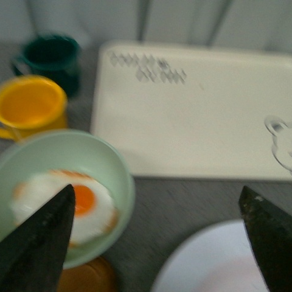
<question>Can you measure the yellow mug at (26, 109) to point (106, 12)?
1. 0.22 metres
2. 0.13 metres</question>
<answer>1</answer>
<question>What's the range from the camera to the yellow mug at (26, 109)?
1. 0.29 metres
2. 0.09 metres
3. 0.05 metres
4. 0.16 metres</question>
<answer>1</answer>
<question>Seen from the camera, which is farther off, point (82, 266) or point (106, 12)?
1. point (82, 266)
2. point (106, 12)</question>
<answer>2</answer>
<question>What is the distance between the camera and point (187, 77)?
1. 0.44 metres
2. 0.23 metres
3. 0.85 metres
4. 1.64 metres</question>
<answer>1</answer>
